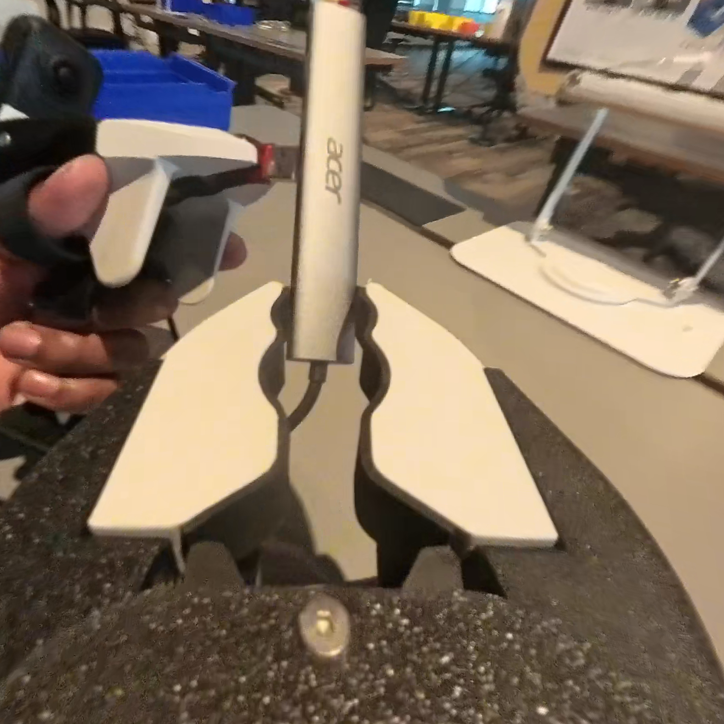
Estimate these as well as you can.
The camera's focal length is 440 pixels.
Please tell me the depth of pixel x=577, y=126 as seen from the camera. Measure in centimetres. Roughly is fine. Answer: 146
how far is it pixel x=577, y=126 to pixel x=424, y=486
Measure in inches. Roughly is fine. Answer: 69
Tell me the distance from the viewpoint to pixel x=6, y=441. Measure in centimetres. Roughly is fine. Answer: 22
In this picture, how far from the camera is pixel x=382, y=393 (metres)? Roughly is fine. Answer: 0.09
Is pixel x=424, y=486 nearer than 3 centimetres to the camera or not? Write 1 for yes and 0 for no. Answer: 0
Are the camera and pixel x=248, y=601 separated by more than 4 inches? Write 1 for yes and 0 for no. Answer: 0
